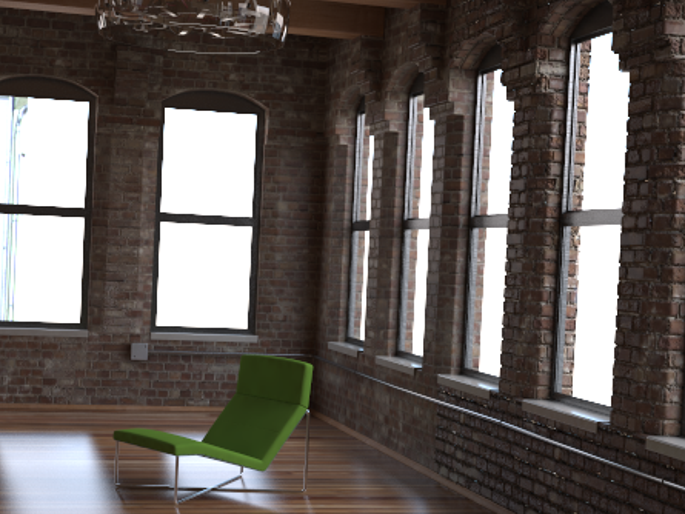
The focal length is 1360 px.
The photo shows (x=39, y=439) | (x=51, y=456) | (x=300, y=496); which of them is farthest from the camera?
(x=39, y=439)

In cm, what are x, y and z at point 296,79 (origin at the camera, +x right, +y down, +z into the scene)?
(-41, -158, 1222)

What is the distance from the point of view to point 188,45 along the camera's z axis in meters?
6.16

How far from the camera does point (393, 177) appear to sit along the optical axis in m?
10.4

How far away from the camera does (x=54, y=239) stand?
11896 millimetres

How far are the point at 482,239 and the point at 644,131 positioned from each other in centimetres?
255

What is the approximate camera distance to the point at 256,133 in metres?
12.3

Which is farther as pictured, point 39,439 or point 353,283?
point 353,283

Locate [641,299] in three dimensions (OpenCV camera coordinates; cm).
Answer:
(138, 20, 628)

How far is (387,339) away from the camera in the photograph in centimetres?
1041

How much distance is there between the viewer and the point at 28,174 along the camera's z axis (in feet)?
38.9

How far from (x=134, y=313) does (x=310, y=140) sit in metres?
2.20

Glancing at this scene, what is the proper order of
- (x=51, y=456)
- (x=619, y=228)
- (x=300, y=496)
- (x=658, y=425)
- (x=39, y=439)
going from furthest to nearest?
(x=39, y=439), (x=51, y=456), (x=300, y=496), (x=619, y=228), (x=658, y=425)

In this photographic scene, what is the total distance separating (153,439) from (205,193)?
15.8 ft

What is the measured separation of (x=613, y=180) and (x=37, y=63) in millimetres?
6216

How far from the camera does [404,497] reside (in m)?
8.14

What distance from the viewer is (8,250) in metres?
11.8

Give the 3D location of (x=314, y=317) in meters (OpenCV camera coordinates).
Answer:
(-0.25, 0.55, 12.33)

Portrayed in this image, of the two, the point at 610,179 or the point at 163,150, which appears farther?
the point at 163,150

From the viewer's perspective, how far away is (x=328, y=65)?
39.9 ft

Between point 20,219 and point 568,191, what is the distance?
19.3 feet

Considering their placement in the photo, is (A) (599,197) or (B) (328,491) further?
(B) (328,491)

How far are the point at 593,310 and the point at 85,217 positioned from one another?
19.8 ft
